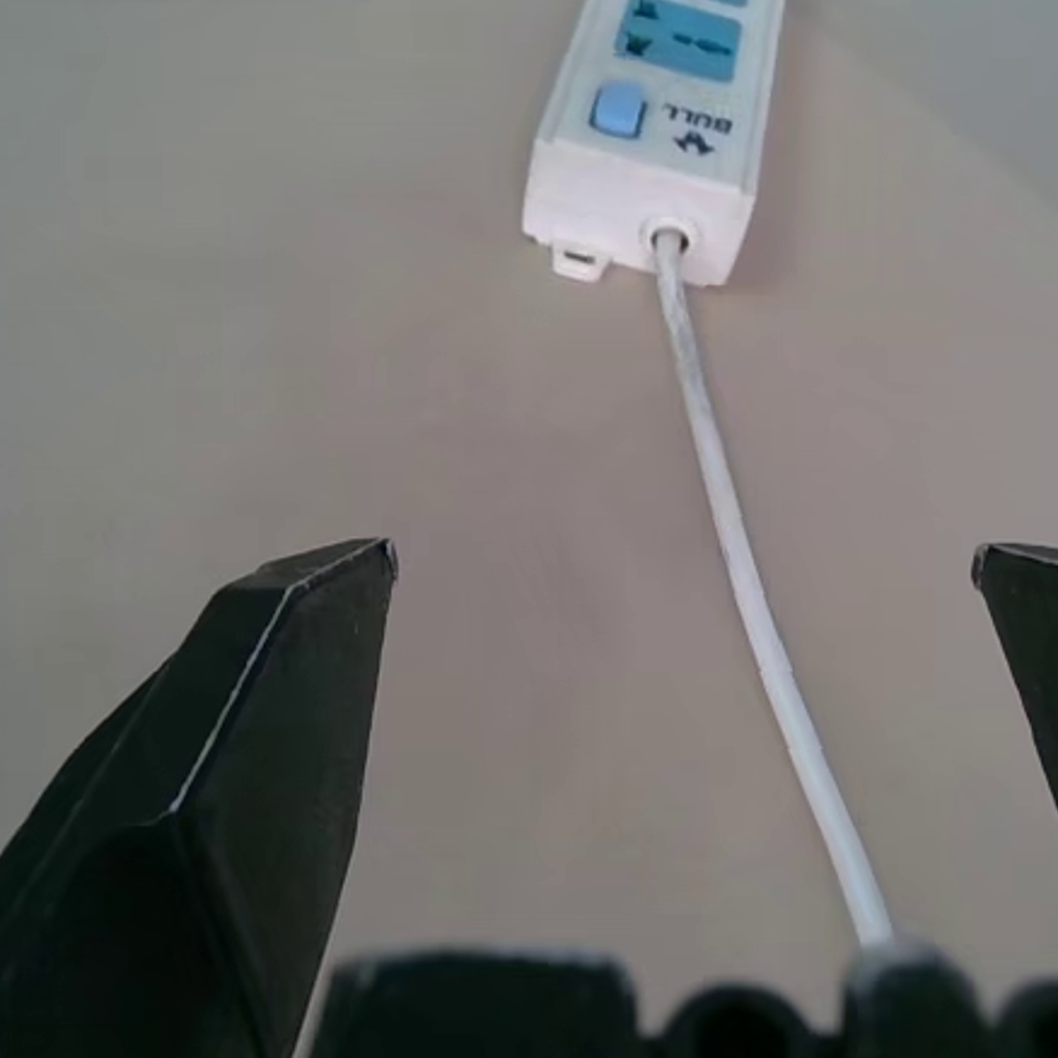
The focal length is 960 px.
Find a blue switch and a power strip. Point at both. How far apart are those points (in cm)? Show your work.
Blue switch: pixel (621, 102), depth ≈ 23.8 cm
Power strip: pixel (650, 138), depth ≈ 23.6 cm
Offset in the image plane ≈ 1.2 cm
Depth offset = 23.8 − 23.6 = 0.2 cm
Straight-line distance = √(offset in the image plane² + depth offset²) = √(1.2² + 0.2²) = 1.2 cm
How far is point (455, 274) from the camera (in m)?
0.252
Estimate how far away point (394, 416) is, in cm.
22.3
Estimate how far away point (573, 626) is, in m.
0.205
